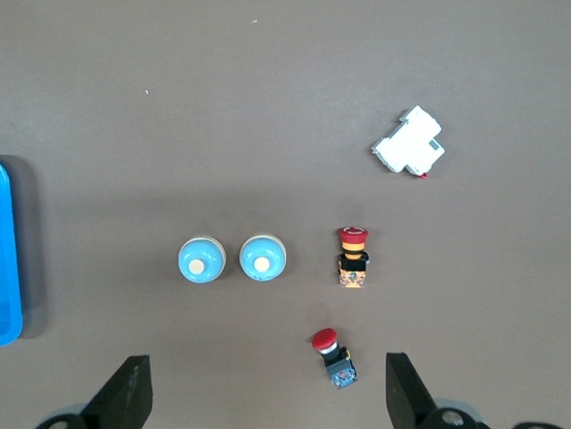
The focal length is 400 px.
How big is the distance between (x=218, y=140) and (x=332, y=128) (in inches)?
6.01

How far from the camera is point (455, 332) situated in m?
0.567

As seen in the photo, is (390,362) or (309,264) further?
(309,264)

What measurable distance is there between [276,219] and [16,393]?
47.6 cm

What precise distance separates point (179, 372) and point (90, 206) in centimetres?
27.2

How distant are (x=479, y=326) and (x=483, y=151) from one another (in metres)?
0.248

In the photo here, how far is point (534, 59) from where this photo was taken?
50.3cm

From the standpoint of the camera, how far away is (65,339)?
58.8cm

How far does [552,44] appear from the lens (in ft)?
1.637

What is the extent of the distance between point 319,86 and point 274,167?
12.1 centimetres

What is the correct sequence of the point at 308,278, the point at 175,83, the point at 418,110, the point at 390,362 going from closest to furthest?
the point at 390,362 < the point at 418,110 < the point at 175,83 < the point at 308,278

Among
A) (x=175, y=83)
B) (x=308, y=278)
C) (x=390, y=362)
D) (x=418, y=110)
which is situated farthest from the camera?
(x=308, y=278)

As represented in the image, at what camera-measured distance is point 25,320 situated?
23.03 inches

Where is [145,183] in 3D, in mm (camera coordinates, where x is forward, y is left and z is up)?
(547, 190, 42)

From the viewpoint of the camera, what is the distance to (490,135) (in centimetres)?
52.1

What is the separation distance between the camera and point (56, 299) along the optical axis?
57.8 cm

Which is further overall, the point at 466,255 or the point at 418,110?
the point at 466,255

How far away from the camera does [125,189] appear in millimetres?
549

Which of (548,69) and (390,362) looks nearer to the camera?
(390,362)

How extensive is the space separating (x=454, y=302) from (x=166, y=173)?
0.440 meters

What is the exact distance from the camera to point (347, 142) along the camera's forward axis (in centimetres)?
52.9

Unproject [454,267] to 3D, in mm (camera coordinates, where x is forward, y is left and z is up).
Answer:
(552, -237, -74)

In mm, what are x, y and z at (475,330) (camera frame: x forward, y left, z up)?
(566, -274, -167)
